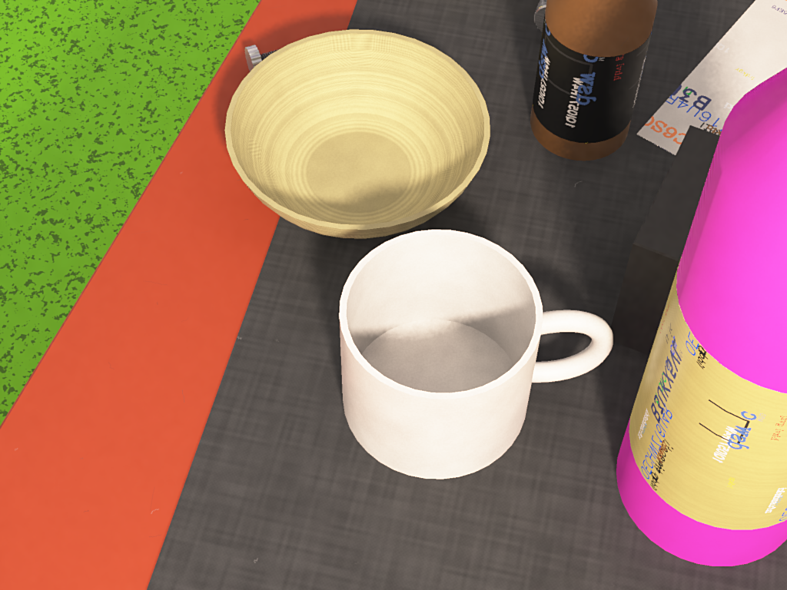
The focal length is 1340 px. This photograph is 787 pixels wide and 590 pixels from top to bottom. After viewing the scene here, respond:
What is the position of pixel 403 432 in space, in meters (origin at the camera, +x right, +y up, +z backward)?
(0.004, -0.062, -0.605)

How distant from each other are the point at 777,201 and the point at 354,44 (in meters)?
0.37

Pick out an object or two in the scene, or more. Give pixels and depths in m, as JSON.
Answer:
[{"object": "mug", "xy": [448, 343], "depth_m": 0.674}]

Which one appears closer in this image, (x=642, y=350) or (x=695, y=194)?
(x=695, y=194)

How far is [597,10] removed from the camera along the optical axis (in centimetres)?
66.4

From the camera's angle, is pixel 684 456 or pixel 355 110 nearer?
pixel 684 456

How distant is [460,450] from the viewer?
615 millimetres

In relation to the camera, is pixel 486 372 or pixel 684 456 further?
pixel 486 372

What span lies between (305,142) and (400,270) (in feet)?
0.46

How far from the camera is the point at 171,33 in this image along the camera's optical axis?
6.942ft

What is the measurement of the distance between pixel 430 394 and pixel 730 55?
34.0cm

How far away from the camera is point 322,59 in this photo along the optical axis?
0.75 meters

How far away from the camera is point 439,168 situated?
2.398 feet

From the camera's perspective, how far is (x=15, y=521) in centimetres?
62.3

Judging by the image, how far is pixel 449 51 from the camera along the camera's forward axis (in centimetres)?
79.4

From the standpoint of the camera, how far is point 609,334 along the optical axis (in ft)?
2.03

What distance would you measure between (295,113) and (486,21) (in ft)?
0.47

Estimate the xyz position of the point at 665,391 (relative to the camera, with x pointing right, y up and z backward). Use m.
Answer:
(0.109, -0.039, -0.540)
